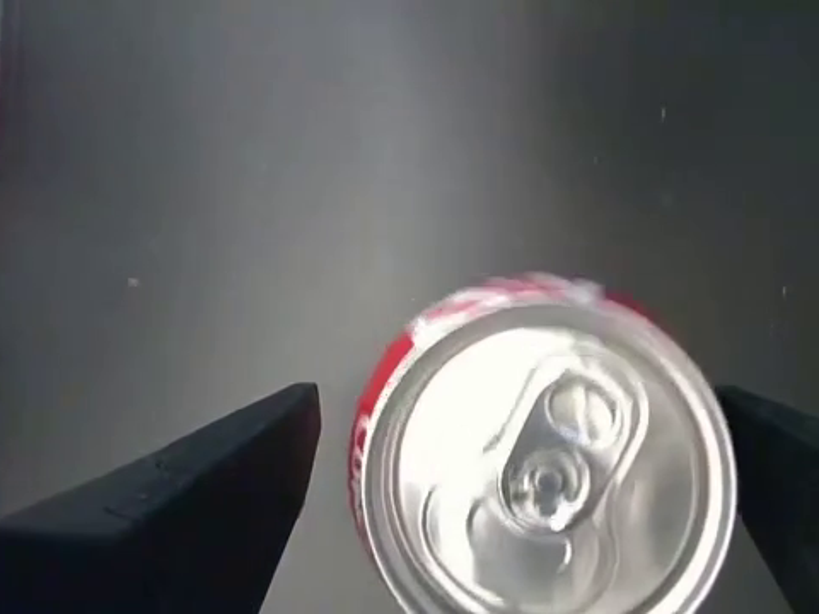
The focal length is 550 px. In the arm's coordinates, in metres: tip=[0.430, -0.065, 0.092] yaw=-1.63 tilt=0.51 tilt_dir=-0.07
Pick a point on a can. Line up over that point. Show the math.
Can: at (543, 459)
Where the gripper would land: (525, 409)
Offset right in the image ≈ -0.001 m
Offset up in the image ≈ -0.006 m
Image right, in the arm's axes = (cos(yaw), sin(yaw)) = (cos(-1.63), sin(-1.63)) = (-0.059, -0.998)
Image up, in the arm's axes = (-sin(yaw), cos(yaw)) = (0.998, -0.059)
Move = offset right · image right + offset up · image up = -0.001 · (-0.059, -0.998) + (-0.006) · (0.998, -0.059) = (-0.006, 0.001) m
Goal = tip + move = (0.430, -0.065) + (-0.006, 0.001) = (0.424, -0.064) m
Distance to move = √((-0.006)² + 0.001²) = 0.006 m
Lined up before moving (within 0.02 m)? 0.006 < 0.02, so yes
